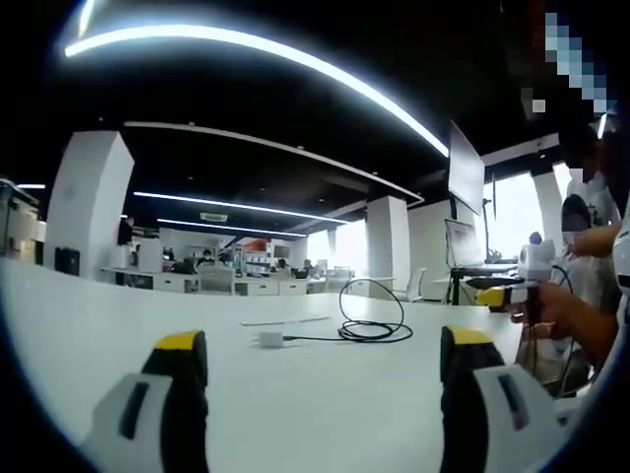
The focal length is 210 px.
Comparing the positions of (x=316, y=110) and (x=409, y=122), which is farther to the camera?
(x=316, y=110)

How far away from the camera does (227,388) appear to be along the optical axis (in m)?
0.208

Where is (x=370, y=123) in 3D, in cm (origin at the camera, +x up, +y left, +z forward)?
(182.8, -81.0, 288.6)

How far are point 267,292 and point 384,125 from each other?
309.1 cm

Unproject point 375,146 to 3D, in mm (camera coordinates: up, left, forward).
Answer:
(1703, -1032, 3492)

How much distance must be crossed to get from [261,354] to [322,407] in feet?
0.653

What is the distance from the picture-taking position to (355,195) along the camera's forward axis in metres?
5.657

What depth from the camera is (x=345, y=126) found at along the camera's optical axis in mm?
2978

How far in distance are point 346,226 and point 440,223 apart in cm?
314.1

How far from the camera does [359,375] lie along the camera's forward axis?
0.272 metres

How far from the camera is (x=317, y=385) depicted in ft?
0.806

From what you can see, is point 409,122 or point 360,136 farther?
point 360,136

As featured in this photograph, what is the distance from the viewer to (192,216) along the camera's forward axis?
246.12 inches

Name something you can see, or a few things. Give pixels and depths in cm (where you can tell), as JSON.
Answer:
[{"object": "black cable", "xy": [372, 330]}, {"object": "thin pale strip", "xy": [282, 322], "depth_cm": 59.7}, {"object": "white table", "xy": [118, 325]}, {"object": "white charger adapter", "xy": [270, 339], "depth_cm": 38.4}]

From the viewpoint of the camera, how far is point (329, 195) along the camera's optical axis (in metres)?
5.626

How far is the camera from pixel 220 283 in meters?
2.194

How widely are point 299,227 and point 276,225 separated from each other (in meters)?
0.825

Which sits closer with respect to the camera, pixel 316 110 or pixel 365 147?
pixel 316 110
